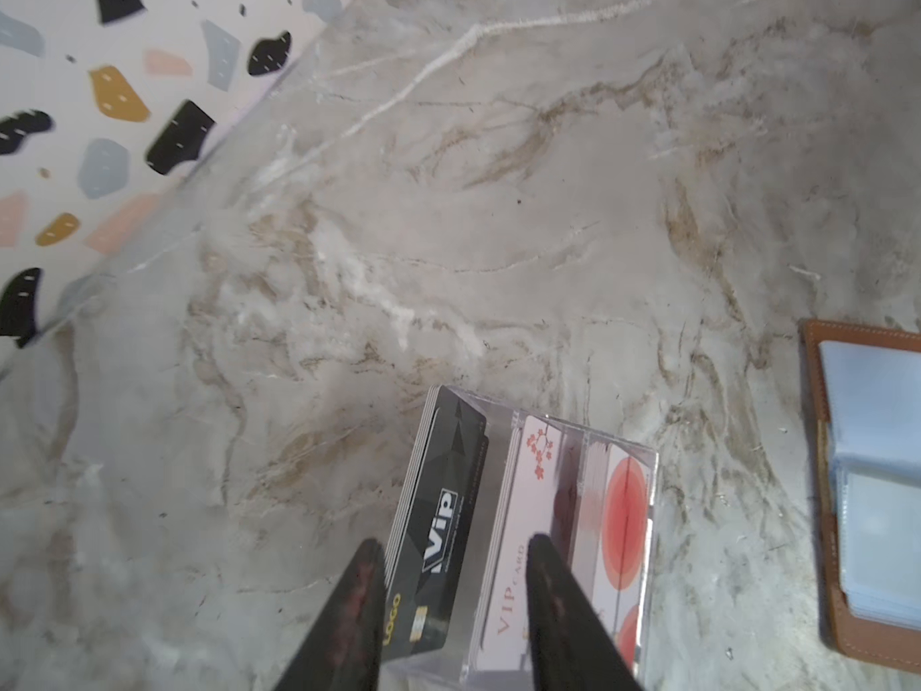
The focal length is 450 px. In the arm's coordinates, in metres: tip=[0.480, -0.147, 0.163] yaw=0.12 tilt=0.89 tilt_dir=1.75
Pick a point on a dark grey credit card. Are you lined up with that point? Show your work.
Dark grey credit card: at (434, 538)
Spot straight below the gripper: (470, 551)
Error right in the image ≈ -0.014 m
Error up in the image ≈ 0.005 m
Image right, in the arm's axes = (cos(yaw), sin(yaw)) = (cos(0.12), sin(0.12)) = (0.993, 0.120)
Image up, in the arm's axes = (-sin(yaw), cos(yaw)) = (-0.120, 0.993)
Move = error right × image right + error up × image up = -0.014 × (0.993, 0.120) + 0.005 × (-0.120, 0.993) = (-0.015, 0.003) m
New position = tip + move = (0.480, -0.147) + (-0.015, 0.003) = (0.465, -0.144) m
Distance to move = √((-0.015)² + 0.003²) = 0.015 m
Lined up (within 0.02 m)? 0.015 < 0.02, so yes
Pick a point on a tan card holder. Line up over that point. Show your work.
Tan card holder: at (911, 650)
Spot straight below the gripper: (470, 551)
Error right in the image ≈ 0.200 m
Error up in the image ≈ -0.041 m
Image right, in the arm's axes = (cos(yaw), sin(yaw)) = (cos(0.12), sin(0.12)) = (0.993, 0.120)
Image up, in the arm's axes = (-sin(yaw), cos(yaw)) = (-0.120, 0.993)
Move = error right × image right + error up × image up = 0.200 × (0.993, 0.120) + (-0.041) × (-0.120, 0.993) = (0.204, -0.017) m
New position = tip + move = (0.480, -0.147) + (0.204, -0.017) = (0.684, -0.164) m
Distance to move = √(0.204² + (-0.017)²) = 0.205 m
Lined up to begin with (within 0.02 m)? 0.205 ≥ 0.02, so no
